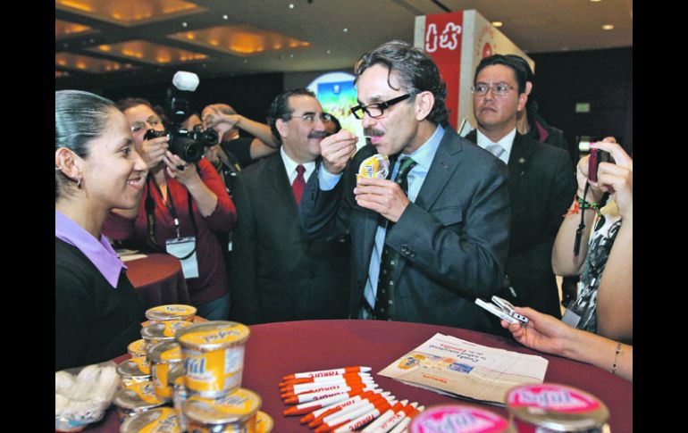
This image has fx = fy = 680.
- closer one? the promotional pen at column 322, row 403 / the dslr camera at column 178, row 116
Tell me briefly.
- Looks like the promotional pen.
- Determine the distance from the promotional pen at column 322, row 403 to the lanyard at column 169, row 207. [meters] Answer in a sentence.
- That's roughly 1.07 metres.
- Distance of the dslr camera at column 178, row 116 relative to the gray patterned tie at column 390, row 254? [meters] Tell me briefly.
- ~0.82 metres
